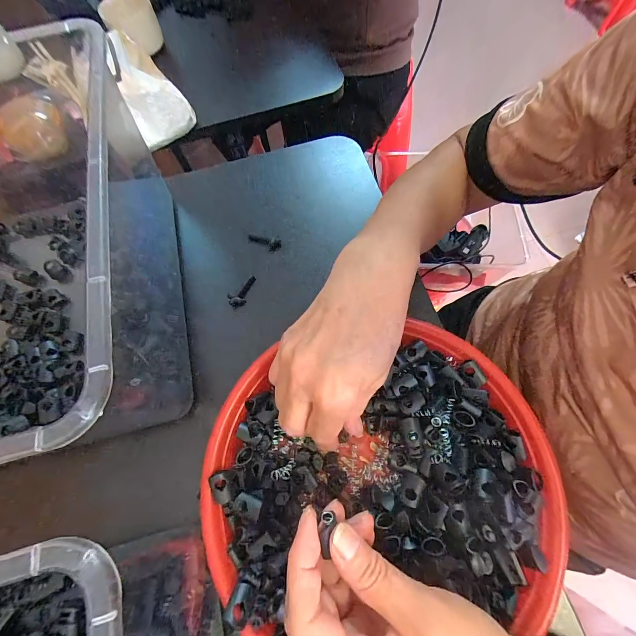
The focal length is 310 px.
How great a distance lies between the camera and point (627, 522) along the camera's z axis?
240 mm

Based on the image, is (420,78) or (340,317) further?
(420,78)

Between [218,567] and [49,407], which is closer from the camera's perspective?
[218,567]

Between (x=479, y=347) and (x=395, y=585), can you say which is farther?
(x=479, y=347)

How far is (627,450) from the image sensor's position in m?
0.212

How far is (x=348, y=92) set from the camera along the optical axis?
0.609 metres

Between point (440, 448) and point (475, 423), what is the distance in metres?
0.032

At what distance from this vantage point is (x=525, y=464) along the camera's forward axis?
0.215 meters

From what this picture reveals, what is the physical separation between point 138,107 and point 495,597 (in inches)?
20.45

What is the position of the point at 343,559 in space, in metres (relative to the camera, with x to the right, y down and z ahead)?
(0.013, 0.119, 0.152)

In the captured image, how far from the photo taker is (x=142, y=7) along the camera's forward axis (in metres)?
0.400

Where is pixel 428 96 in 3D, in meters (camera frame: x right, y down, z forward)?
(0.295, -0.592, 0.825)

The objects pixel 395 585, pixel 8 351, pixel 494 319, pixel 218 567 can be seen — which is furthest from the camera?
pixel 494 319

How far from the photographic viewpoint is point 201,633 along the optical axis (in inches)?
7.60

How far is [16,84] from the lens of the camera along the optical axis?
438 millimetres

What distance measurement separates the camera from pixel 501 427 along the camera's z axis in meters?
0.225

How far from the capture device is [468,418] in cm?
22.9

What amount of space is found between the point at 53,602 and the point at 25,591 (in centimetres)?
2.2

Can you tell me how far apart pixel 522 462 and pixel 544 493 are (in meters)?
0.021

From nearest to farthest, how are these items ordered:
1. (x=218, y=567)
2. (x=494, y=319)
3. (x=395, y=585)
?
(x=395, y=585), (x=218, y=567), (x=494, y=319)

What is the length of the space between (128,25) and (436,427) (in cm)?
60.2

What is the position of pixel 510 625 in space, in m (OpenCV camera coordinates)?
(0.114, 0.183, 0.183)

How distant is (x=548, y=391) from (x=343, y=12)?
0.555 m
